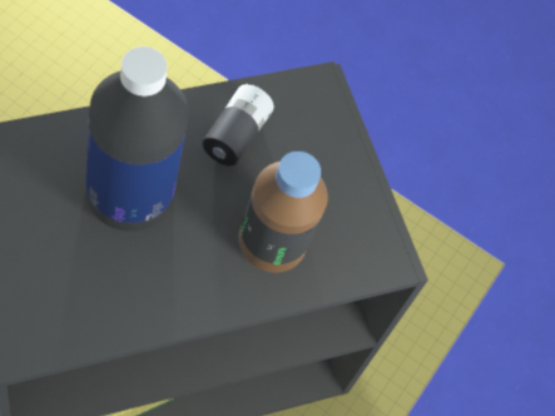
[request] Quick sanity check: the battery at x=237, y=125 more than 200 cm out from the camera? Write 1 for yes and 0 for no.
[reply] 0
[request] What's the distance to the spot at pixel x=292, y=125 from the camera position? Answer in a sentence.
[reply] Seen from the camera, the spot at pixel x=292, y=125 lies at a depth of 95.1 cm.
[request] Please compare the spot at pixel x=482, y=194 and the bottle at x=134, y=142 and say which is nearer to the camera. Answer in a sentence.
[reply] Of the spot at pixel x=482, y=194 and the bottle at x=134, y=142, the lower depth value goes to the bottle at x=134, y=142.
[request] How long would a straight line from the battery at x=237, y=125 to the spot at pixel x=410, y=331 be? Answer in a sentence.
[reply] Taking depth into account, the battery at x=237, y=125 and the spot at pixel x=410, y=331 are 38.9 cm apart.
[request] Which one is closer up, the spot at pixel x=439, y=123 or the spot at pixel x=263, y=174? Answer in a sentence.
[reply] Of the spot at pixel x=439, y=123 and the spot at pixel x=263, y=174, the camera is closer to the spot at pixel x=263, y=174.
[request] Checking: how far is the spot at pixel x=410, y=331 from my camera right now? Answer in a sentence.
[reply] The distance from the camera to the spot at pixel x=410, y=331 comes out to 119.2 cm.
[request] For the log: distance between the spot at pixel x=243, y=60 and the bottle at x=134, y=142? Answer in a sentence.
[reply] As the crow flies, the spot at pixel x=243, y=60 to the bottle at x=134, y=142 is 154.1 cm.
